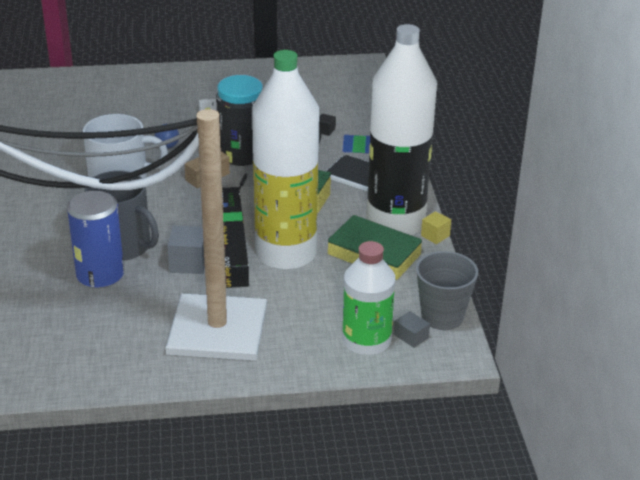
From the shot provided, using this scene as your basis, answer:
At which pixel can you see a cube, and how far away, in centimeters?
(327, 124), 195.2 centimeters

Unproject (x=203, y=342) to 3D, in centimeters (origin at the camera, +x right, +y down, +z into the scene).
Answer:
(-14.9, 13.1, 152.2)

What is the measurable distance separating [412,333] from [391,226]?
243 millimetres

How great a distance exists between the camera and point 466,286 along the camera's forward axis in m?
1.521

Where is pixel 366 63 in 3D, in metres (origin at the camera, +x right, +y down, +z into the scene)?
(0.085, -0.322, 2.173)

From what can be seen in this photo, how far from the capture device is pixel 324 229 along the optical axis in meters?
1.752

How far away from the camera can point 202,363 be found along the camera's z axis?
1.512 metres

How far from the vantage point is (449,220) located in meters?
1.723

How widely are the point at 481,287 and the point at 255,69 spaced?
102.6 cm

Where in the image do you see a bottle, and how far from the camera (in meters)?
(401,136), 1.638 meters

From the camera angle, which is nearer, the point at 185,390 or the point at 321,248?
the point at 185,390

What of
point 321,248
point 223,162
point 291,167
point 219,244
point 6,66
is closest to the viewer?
point 219,244

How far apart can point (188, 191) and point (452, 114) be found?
190.4cm

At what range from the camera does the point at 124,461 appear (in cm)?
244.5

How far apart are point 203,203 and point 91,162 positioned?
1.432ft

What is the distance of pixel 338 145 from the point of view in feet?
6.371

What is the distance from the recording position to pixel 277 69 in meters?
1.525

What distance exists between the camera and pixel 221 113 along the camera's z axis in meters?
1.839

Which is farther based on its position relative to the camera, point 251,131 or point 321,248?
point 251,131
